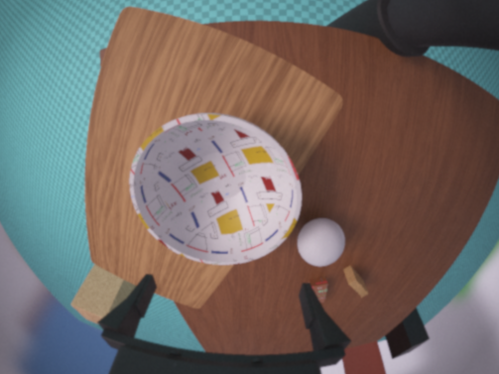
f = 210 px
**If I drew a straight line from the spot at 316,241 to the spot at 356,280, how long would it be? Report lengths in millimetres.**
around 166 mm

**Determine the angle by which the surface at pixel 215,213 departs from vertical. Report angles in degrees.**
around 56°

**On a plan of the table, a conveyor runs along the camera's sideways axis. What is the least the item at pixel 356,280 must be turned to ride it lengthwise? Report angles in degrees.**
around 48°

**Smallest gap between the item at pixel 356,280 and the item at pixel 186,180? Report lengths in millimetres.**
around 205 mm

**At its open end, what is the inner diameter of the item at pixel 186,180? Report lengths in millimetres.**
around 167 mm

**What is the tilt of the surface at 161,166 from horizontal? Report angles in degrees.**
around 47°

